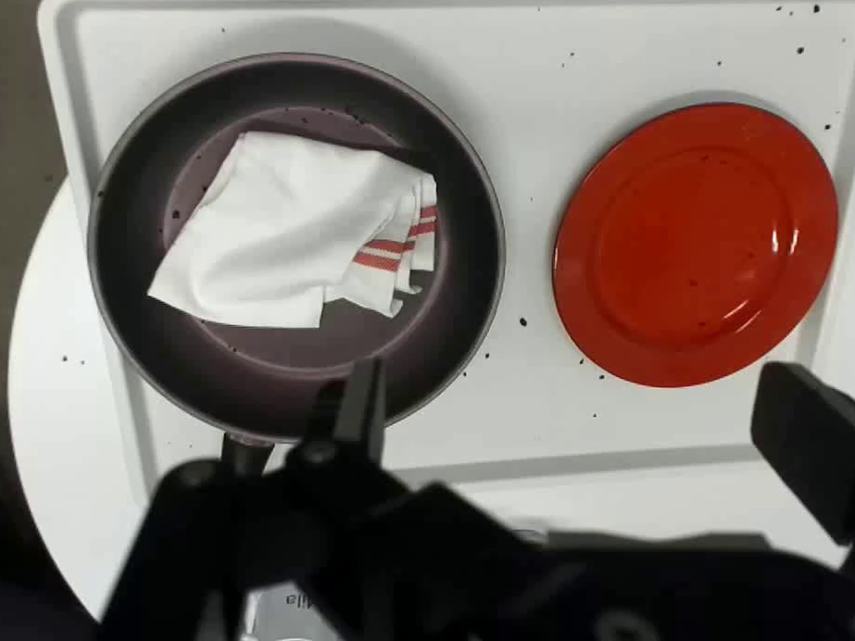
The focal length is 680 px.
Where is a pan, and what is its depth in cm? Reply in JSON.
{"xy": [289, 352], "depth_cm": 59.5}
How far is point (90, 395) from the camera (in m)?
0.593
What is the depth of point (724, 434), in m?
0.691
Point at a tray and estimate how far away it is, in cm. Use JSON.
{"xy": [532, 114], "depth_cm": 55.2}
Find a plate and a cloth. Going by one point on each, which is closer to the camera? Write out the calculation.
Plate: pixel (693, 262), depth: about 61.2 cm
Cloth: pixel (281, 234), depth: about 53.9 cm
Compare the depths: 53.9 < 61.2
Answer: cloth
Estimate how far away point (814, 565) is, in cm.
9.6
